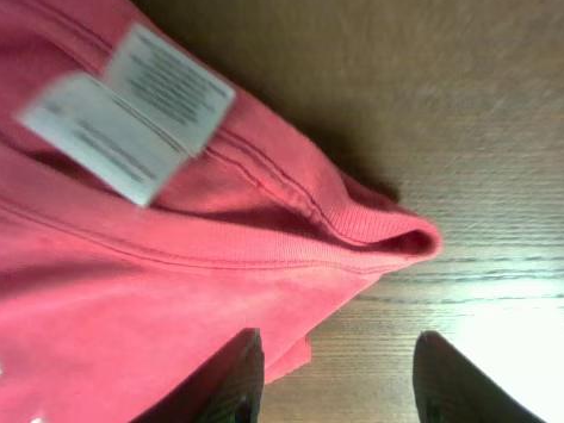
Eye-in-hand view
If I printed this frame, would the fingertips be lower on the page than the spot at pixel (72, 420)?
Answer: No.
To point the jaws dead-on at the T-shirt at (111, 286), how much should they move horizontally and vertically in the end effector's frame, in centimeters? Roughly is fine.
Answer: left: 10, down: 3
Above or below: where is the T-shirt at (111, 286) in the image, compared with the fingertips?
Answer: Above.
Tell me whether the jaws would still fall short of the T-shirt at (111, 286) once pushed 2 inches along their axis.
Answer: Yes.
